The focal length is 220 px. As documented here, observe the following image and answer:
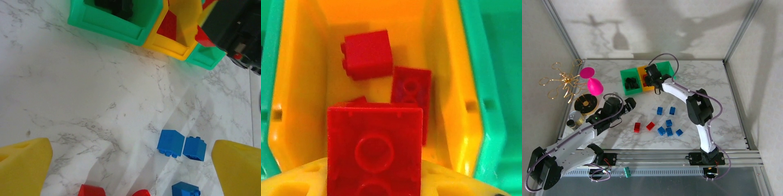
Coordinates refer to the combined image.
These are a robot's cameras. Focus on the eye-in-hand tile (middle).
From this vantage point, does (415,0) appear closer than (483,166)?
No

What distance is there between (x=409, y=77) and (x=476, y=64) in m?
0.066

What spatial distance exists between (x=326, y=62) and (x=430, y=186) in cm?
17.4

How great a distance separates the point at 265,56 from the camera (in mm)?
138

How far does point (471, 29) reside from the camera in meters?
0.141

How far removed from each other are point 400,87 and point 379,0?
0.274 feet

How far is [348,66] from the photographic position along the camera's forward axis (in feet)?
0.609

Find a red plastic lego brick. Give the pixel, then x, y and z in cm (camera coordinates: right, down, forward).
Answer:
(374, 166), at (-0.5, 1.9, 6.5)

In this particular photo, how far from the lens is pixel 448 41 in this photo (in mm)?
144

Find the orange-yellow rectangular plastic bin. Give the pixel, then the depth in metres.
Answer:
(304, 33), 0.159 metres

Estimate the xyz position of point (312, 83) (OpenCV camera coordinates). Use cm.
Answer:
(-6.3, -1.2, 17.3)

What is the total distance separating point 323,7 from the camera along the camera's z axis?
0.200 metres

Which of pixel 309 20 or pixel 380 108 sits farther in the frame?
pixel 309 20

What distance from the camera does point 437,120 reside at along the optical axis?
19.0 centimetres

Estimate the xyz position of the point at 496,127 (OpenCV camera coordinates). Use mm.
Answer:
(56, 16, 125)

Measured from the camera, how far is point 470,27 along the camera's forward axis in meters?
0.142

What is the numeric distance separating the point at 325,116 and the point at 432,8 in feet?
0.436

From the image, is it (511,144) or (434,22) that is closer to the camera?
(434,22)

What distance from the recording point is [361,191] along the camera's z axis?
0.065 m
